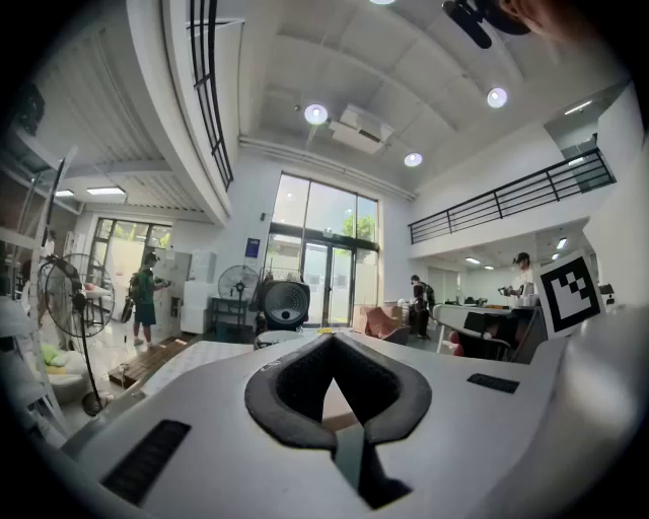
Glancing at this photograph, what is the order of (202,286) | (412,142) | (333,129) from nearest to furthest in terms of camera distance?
1. (202,286)
2. (333,129)
3. (412,142)

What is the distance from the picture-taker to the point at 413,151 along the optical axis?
4.235 m

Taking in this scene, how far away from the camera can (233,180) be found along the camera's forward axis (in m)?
3.369

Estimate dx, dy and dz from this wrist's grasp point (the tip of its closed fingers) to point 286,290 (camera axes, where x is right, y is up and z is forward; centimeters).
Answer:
(-24.3, -11.8, 70.3)

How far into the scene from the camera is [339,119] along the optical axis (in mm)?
3174

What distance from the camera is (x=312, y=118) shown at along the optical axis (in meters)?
2.812

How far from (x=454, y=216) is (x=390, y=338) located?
4451mm

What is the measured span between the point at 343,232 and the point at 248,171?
10.559 feet

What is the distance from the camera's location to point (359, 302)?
4499 mm

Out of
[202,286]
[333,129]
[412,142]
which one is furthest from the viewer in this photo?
[412,142]

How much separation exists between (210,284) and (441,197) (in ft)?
22.222

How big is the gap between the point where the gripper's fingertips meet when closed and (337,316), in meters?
4.356

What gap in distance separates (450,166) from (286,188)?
519.1 centimetres

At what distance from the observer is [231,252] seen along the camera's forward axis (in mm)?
3174

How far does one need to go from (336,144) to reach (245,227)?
3.828 m

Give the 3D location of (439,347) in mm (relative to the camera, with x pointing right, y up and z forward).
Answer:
(1622, -1307, 1806)

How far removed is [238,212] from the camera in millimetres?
3351

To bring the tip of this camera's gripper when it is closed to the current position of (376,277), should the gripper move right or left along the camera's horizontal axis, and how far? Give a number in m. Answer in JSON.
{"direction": "right", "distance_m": 1.533}

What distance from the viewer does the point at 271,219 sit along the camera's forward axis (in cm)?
368.7

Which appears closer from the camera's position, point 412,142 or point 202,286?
point 202,286

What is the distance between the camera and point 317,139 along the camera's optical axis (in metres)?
4.148

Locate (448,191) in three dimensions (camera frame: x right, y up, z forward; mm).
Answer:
(3736, 2140, 3901)

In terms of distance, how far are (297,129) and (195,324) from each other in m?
5.618

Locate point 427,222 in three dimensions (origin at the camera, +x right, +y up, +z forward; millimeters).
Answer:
(3328, 1247, 4673)

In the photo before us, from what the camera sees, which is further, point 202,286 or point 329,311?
point 329,311

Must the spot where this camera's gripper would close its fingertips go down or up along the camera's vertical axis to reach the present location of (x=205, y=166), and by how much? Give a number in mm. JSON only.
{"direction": "up", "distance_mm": 1340}
